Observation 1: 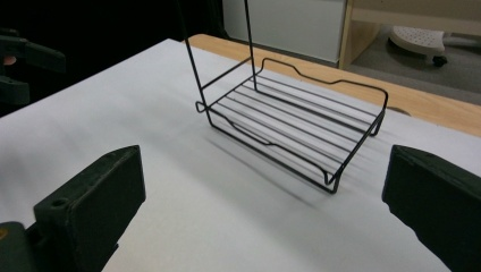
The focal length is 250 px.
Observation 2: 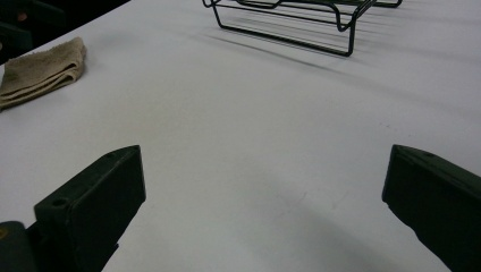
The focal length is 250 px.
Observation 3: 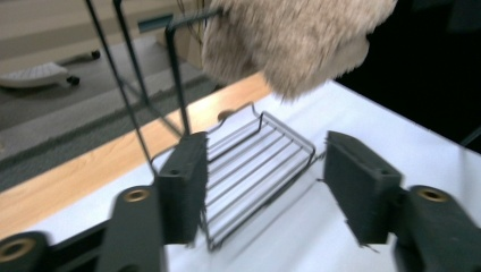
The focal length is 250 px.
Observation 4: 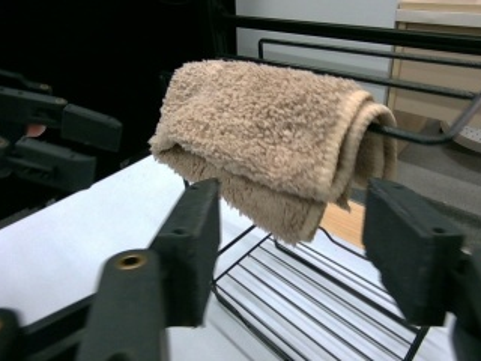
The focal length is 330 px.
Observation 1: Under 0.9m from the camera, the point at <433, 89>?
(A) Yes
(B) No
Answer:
B
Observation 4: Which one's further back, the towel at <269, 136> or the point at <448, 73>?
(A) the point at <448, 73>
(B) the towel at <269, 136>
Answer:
A
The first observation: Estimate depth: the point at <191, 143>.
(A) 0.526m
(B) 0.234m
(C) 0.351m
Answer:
C
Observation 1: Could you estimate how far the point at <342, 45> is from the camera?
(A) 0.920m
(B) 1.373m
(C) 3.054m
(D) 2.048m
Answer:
B
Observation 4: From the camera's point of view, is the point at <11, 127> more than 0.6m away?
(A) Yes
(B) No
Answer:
B
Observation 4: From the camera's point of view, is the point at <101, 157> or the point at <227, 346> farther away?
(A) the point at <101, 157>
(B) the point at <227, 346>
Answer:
A
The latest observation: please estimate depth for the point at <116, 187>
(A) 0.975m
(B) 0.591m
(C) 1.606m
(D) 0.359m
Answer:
B
